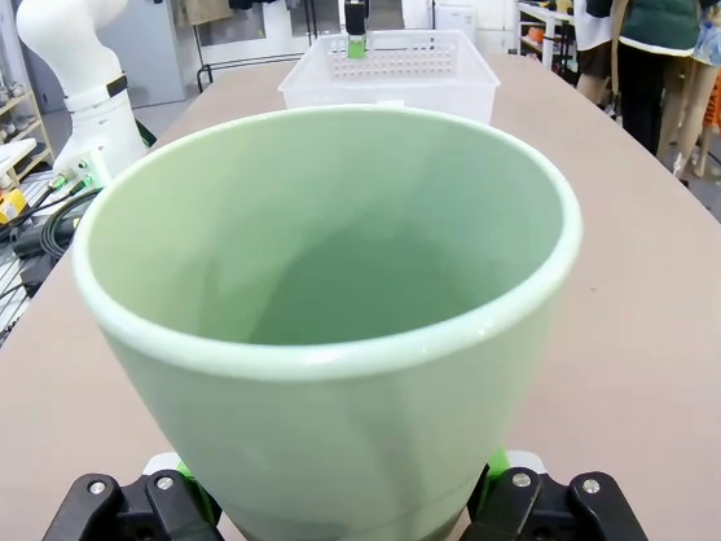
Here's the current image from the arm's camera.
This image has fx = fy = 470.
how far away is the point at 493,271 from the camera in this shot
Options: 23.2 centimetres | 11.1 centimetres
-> 11.1 centimetres
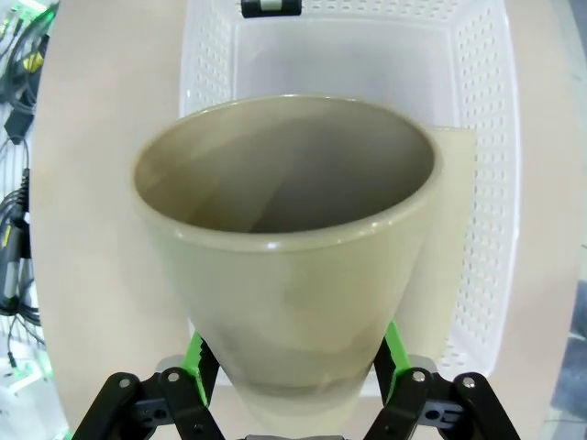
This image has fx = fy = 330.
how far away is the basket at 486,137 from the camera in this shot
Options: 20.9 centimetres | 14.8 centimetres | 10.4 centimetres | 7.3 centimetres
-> 20.9 centimetres
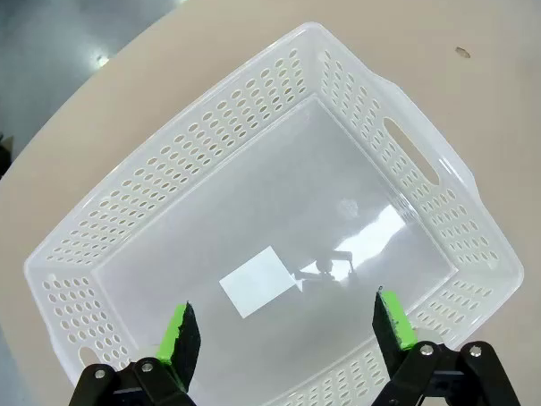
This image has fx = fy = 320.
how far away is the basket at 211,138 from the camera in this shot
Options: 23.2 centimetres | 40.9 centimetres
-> 23.2 centimetres
